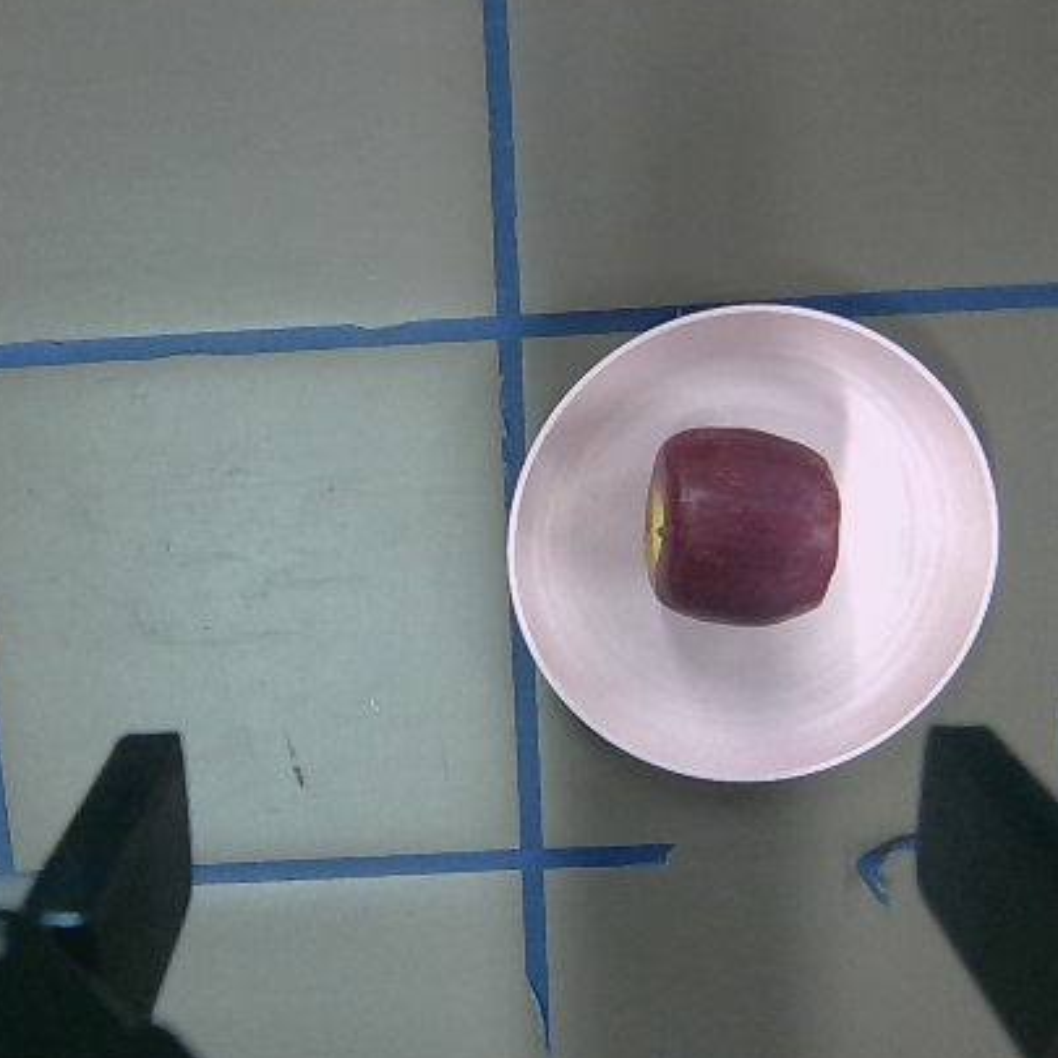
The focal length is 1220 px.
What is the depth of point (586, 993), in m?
0.558
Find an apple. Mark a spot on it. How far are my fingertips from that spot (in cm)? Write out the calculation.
Where the fingertips would meet: pixel (550, 759), depth ≈ 15.9 cm
Apple: pixel (745, 505), depth ≈ 43.8 cm
Ahead = object depth − fingertip depth = 43.8 − 15.9 = 27.9 cm
Right of the fingertips ≈ 9.0 cm
Down from the fingertips ≈ -2.3 cm
Straight-line distance = √(ahead² + right² + down²) = √(27.9² + 9.0² + (-2.3)²) = 29.4 cm
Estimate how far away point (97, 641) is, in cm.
53.5
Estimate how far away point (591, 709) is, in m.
0.509
